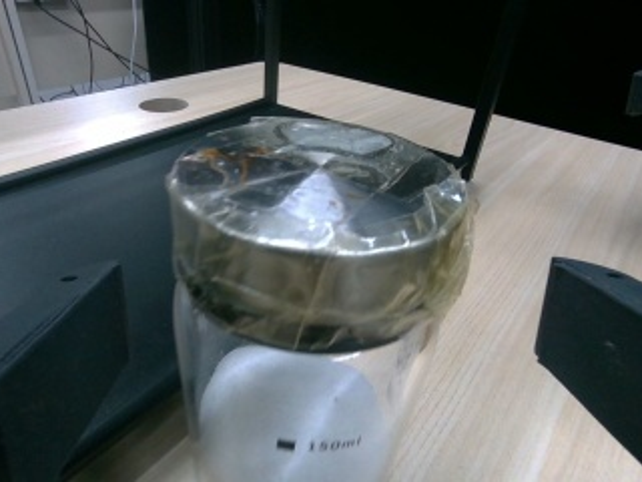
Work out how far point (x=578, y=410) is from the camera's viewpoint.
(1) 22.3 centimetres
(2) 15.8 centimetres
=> 2
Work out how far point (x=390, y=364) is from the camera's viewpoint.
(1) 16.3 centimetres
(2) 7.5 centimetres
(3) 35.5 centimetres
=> 2
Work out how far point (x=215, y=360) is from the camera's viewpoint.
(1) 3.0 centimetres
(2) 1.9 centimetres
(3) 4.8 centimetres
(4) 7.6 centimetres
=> 4
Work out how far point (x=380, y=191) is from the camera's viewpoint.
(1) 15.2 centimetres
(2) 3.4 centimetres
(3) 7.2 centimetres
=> 3
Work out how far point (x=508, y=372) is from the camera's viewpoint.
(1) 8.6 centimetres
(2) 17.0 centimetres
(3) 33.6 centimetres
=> 2
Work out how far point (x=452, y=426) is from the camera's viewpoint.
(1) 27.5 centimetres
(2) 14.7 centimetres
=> 2
